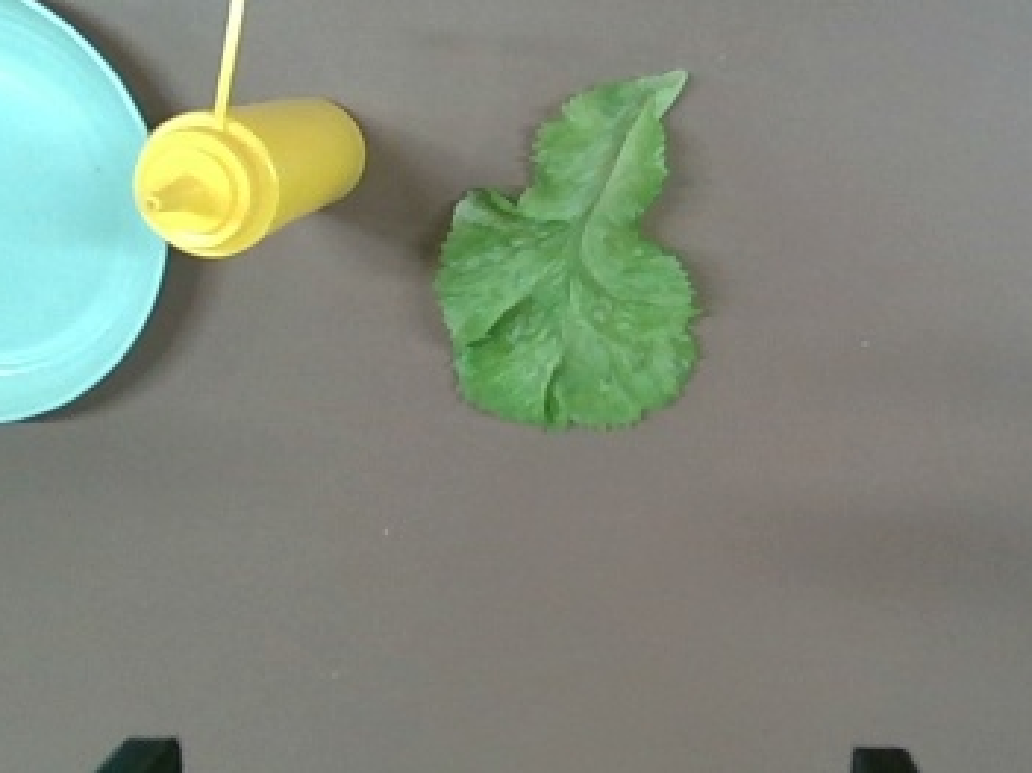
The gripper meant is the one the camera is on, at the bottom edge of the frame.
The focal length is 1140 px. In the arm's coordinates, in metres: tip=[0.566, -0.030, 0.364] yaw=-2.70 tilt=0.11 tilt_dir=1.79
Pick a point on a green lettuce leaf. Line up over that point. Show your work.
Green lettuce leaf: at (571, 265)
Going straight down, the gripper lands at: (587, 317)
Offset right in the picture ≈ -0.006 m
Offset up in the picture ≈ 0.024 m
Picture right, in the arm's axes = (cos(yaw), sin(yaw)) = (cos(-2.70), sin(-2.70)) = (-0.904, -0.427)
Picture up, in the arm's axes = (-sin(yaw), cos(yaw)) = (0.427, -0.904)
Move = offset right * picture right + offset up * picture up = -0.006 * (-0.904, -0.427) + 0.024 * (0.427, -0.904) = (0.016, -0.019) m
Goal = tip + move = (0.566, -0.030) + (0.016, -0.019) = (0.582, -0.049) m
Length of the move = sqrt(0.016^2 + (-0.019)^2) = 0.025 m
Lined up before moving (within 0.02 m)? 0.025 >= 0.02, so no
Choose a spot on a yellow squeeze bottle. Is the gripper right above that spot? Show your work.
Yellow squeeze bottle: at (257, 174)
Going straight down, the gripper lands at: (587, 317)
Offset right in the picture ≈ -0.103 m
Offset up in the picture ≈ 0.072 m
Picture right, in the arm's axes = (cos(yaw), sin(yaw)) = (cos(-2.70), sin(-2.70)) = (-0.904, -0.427)
Picture up, in the arm's axes = (-sin(yaw), cos(yaw)) = (0.427, -0.904)
Move = offset right * picture right + offset up * picture up = -0.103 * (-0.904, -0.427) + 0.072 * (0.427, -0.904) = (0.124, -0.021) m
Goal = tip + move = (0.566, -0.030) + (0.124, -0.021) = (0.690, -0.051) m
Length of the move = sqrt(0.124^2 + (-0.021)^2) = 0.126 m
Lined up (within 0.02 m)? 0.126 >= 0.02, so no
